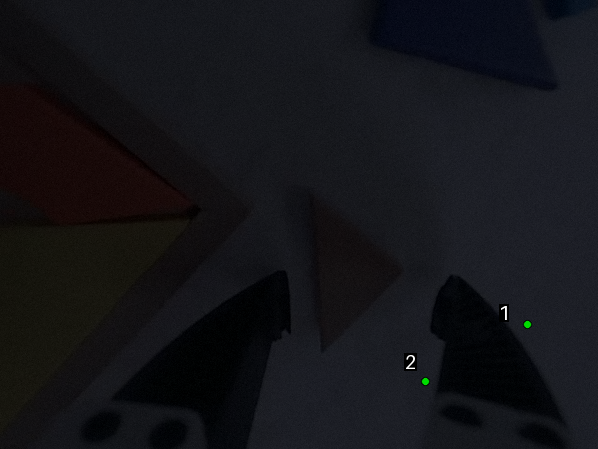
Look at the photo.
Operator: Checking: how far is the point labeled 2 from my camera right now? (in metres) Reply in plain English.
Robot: In this image, the depth of the point labeled 2 is roughly 0.14 m.
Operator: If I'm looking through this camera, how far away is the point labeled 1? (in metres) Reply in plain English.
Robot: The point labeled 1 has a depth from the camera of 0.13 m.
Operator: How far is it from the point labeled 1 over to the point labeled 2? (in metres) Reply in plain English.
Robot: Going straight from the point labeled 1 to the point labeled 2 covers 0.04 m.
